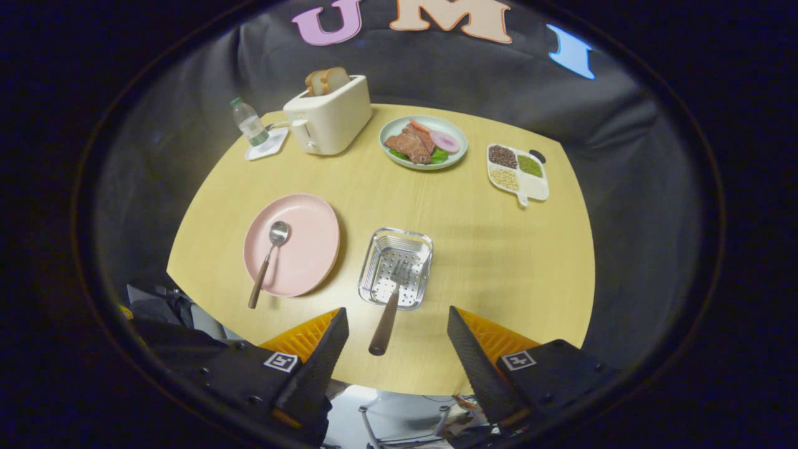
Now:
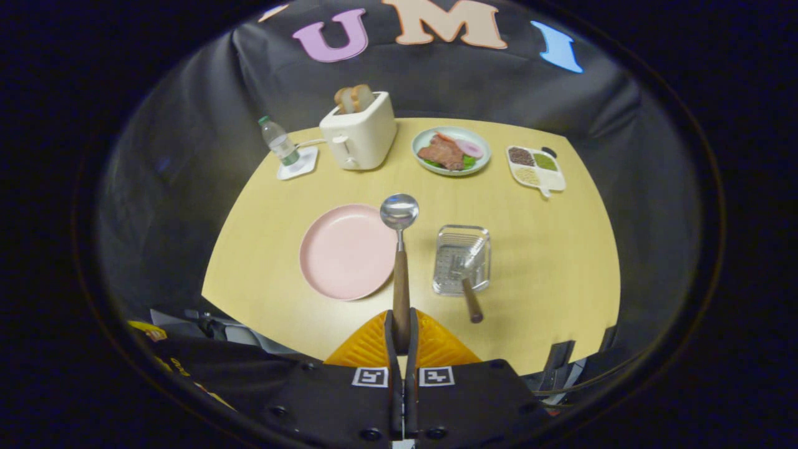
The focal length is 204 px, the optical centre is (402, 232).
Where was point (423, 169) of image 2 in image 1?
[388, 160]
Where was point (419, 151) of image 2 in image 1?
[386, 140]
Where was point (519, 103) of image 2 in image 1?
[513, 101]
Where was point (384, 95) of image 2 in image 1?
[360, 78]
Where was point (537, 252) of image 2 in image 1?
[498, 266]
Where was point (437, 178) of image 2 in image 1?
[401, 170]
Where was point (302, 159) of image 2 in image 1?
[270, 141]
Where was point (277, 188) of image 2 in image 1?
[243, 168]
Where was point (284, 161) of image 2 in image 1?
[252, 142]
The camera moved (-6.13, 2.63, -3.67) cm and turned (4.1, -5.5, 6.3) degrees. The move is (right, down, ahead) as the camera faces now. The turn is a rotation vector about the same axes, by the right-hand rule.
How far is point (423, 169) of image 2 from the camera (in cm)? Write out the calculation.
Match in image 1: (388, 160)
Lens distortion: too large to triangulate
Depth ≈ 48.4 cm
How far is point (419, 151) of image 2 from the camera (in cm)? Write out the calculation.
Match in image 1: (386, 140)
Lens distortion: too large to triangulate
Depth ≈ 48.5 cm
